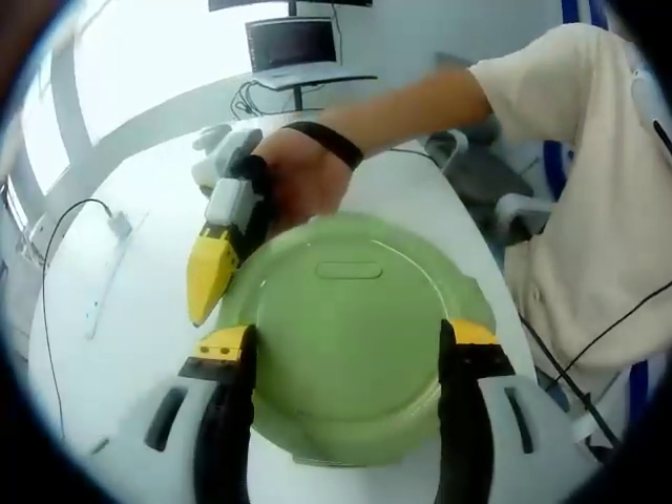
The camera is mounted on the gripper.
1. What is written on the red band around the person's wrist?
The band around the person's wrist is black, not red, and no writing can be seen on it.
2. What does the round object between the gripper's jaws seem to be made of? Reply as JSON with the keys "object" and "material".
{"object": "round object between the jaws", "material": "plastic"}
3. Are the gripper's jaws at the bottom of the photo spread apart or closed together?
The jaws are spread apart, one on each side of the round object.
4. Tell me if the spot at pixel column 494, row 177 is farther away than the point at column 321, row 393.
yep
